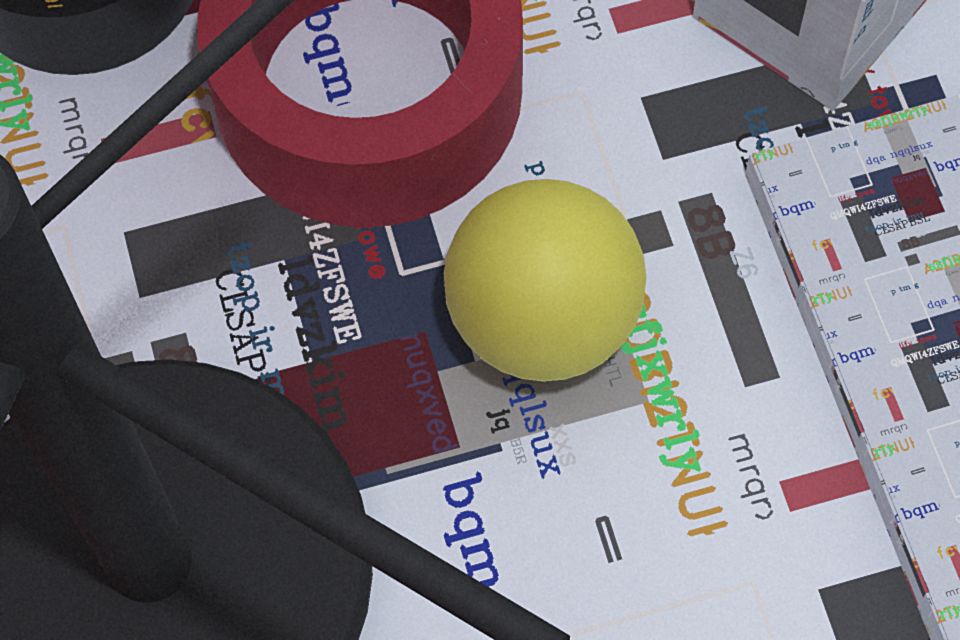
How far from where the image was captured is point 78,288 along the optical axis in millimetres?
746

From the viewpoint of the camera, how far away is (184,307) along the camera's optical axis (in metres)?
0.742

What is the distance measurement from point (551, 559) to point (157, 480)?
145mm

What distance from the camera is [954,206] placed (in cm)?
73.5

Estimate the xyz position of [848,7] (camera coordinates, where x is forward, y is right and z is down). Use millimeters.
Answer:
(709, 122, -103)

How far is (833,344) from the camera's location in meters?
0.716

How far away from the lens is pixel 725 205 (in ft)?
2.476

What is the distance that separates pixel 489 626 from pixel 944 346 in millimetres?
295

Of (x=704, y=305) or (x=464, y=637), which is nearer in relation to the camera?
(x=464, y=637)

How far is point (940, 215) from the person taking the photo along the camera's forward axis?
73.4 centimetres

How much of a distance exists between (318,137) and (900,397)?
21.1 cm

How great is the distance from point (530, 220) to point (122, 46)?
0.182m

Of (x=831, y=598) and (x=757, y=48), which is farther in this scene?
(x=757, y=48)

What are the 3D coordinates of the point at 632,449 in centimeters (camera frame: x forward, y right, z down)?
(71.9, 5.1, 4.3)

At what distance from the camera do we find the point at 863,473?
0.715m

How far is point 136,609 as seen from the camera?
26.99 inches

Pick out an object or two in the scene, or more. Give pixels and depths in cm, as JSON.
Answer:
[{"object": "ball", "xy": [545, 279], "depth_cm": 67.4}]
